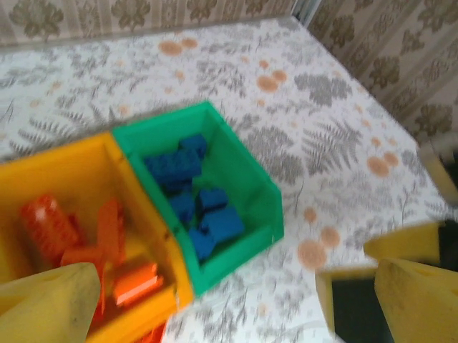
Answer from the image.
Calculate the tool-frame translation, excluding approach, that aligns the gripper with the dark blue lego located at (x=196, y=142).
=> 4.7 cm left and 4.9 cm down
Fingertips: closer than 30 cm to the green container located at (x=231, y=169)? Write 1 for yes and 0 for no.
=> 1
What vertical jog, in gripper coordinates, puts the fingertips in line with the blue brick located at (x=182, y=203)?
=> 9.2 cm down
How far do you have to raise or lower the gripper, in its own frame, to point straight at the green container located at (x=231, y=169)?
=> 7.4 cm down
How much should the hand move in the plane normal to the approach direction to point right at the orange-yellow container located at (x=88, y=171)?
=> 15.0 cm left and 5.3 cm down
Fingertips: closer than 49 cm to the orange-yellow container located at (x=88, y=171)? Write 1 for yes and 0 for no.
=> 1
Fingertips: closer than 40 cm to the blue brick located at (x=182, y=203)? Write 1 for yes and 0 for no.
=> 1
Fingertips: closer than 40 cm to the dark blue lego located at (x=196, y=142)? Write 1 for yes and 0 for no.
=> 1
